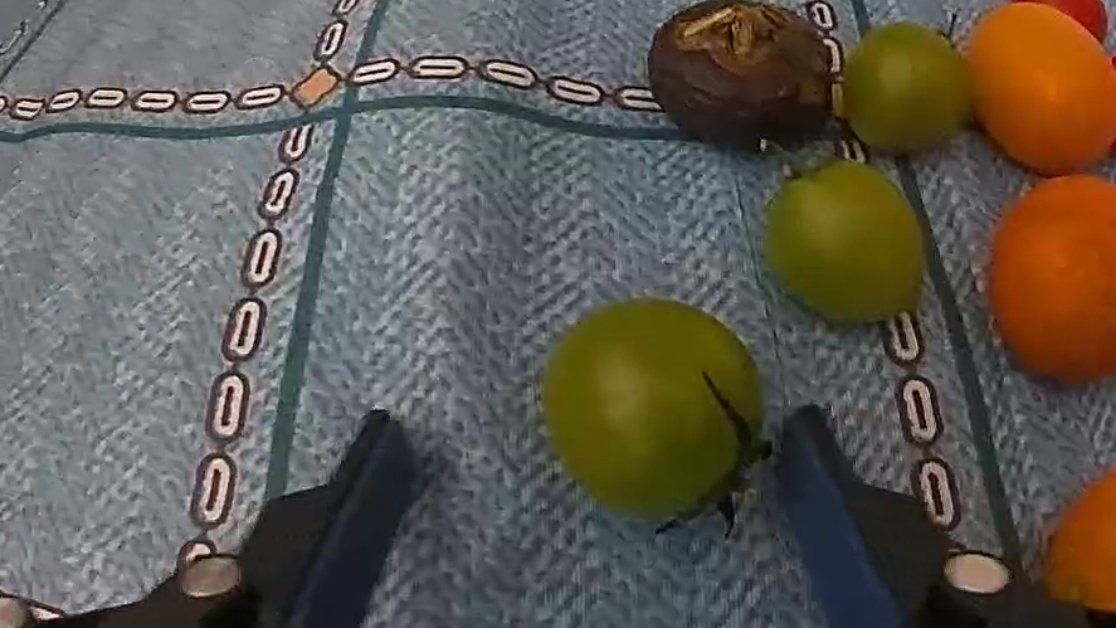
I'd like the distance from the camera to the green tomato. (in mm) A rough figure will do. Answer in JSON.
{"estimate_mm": 100}
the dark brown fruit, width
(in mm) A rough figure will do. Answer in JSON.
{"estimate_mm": 41}
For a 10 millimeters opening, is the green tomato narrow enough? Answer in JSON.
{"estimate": false}
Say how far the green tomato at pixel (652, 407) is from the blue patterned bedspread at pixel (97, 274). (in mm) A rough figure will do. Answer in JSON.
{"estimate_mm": 124}
